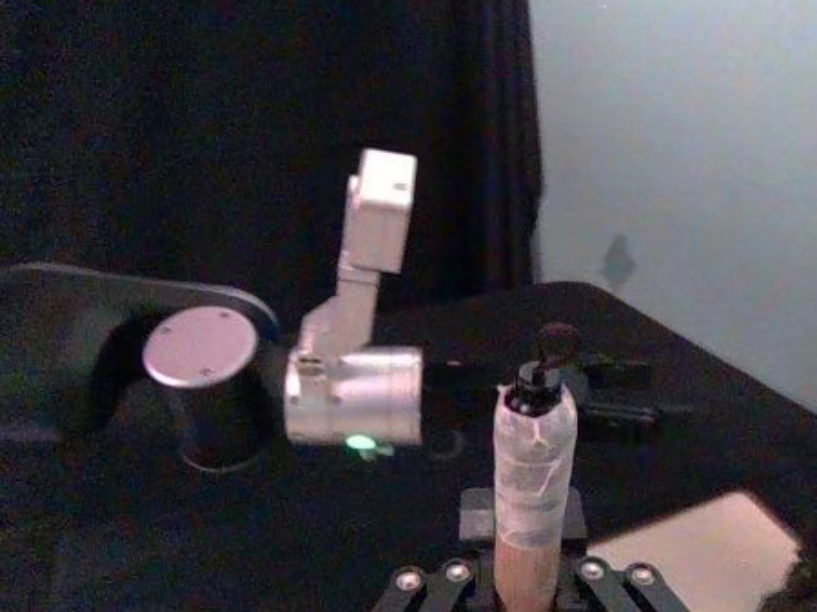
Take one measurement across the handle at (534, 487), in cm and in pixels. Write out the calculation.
Real size: about 1.3 cm
Edge pixels: (494, 487), (569, 487)
Size in the image = 569 - 494 = 75 px
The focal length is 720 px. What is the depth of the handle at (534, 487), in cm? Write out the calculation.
Distance = focal length * real size / size in the image = 720 * 1.3 / 75 = 12.5 cm
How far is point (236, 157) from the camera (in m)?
0.849
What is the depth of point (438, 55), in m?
0.949
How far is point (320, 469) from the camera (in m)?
0.583
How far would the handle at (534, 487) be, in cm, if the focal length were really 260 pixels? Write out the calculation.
Distance = focal length * real size / size in the image = 260 * 1.3 / 75 = 4.5 cm
